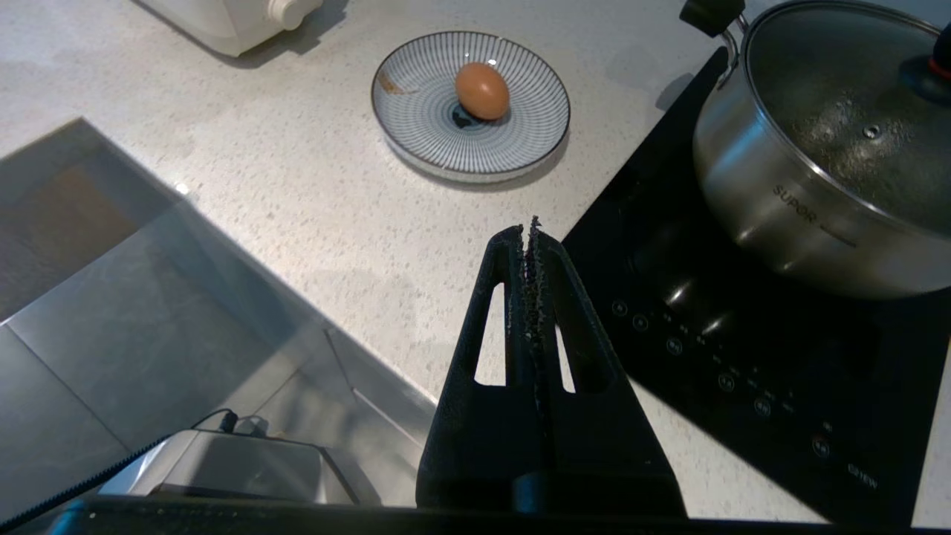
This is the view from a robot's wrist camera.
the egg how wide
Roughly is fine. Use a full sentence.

A gripper closing on the egg needs an opening of about 2 in.

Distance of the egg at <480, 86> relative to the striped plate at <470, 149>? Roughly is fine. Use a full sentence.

The striped plate at <470, 149> and the egg at <480, 86> are 2 in apart.

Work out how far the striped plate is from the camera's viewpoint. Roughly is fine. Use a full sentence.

Looking through the camera, the striped plate is about 17 in away.

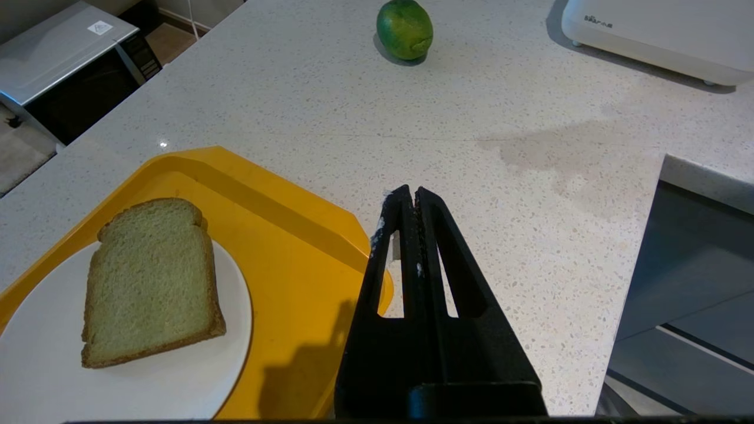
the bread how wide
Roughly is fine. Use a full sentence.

A gripper closing on the bread needs an opening of about 4 in.

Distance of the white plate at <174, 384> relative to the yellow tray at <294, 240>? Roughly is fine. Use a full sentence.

The yellow tray at <294, 240> and the white plate at <174, 384> are 6 in apart.

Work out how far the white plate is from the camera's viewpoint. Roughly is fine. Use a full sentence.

Looking through the camera, the white plate is about 12 in away.

